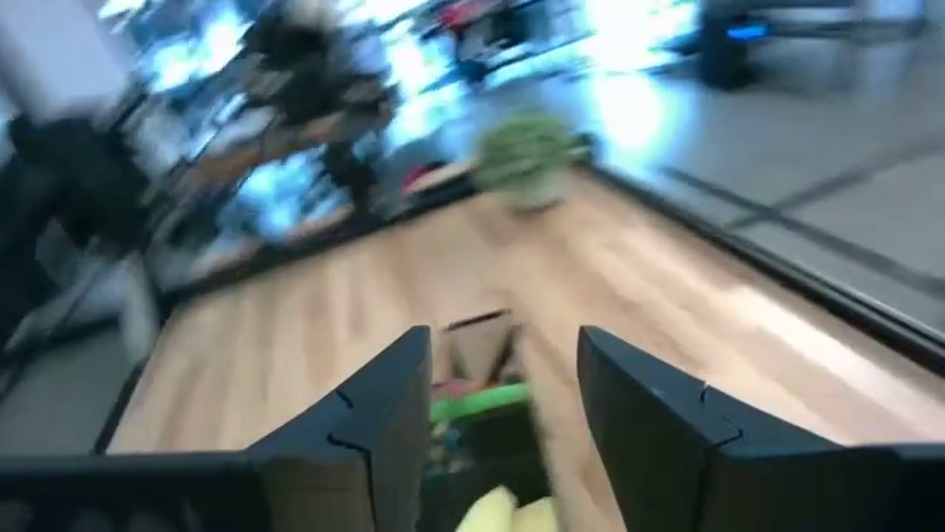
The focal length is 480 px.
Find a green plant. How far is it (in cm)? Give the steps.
Location: (529, 147)
Endpoints: (476, 173), (568, 131)
Span in pixels = √((568 - 476)² + (173 - 131)²) = 101 px
Real span ≈ 14.6 cm
Depth = focal length × real span / span in pixels = 480 × 14.6 / 101 = 69.4 cm
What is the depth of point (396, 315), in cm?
58.9
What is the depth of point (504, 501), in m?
0.316
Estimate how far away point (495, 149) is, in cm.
68.9
